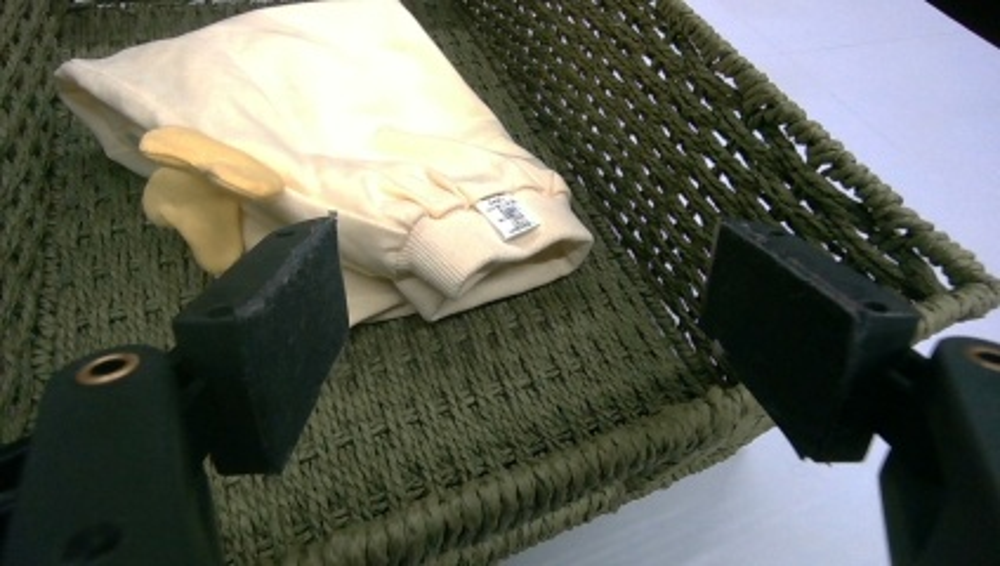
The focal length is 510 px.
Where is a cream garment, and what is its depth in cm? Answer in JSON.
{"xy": [317, 83], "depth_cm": 23.3}
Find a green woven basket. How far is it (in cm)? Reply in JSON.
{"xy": [512, 416], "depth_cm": 20.8}
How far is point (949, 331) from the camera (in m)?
0.283
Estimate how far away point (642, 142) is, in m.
0.231
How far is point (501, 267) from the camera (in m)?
0.219
